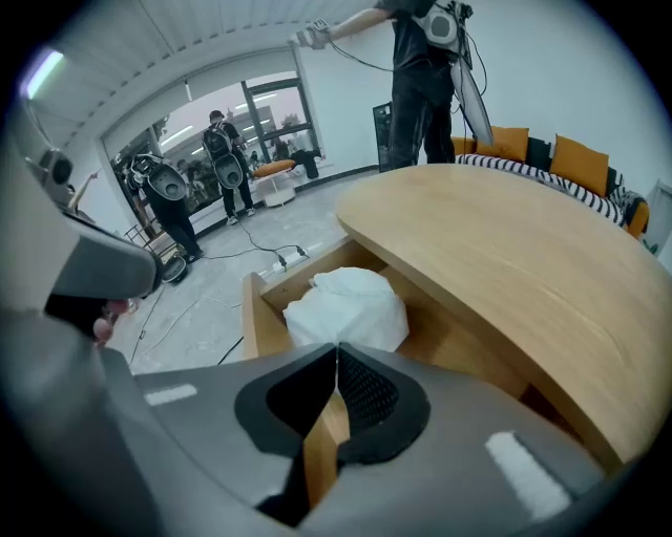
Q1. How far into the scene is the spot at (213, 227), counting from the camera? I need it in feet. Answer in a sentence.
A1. It's 7.0ft away.

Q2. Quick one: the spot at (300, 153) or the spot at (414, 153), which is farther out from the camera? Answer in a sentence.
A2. The spot at (300, 153) is the farther one.

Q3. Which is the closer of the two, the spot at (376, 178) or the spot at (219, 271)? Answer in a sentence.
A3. It looks like the spot at (376, 178) is nearer.

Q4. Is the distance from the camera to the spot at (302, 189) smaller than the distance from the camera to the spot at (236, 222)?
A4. No

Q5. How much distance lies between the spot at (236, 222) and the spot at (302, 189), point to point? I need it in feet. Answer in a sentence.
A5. I get 3.9ft.

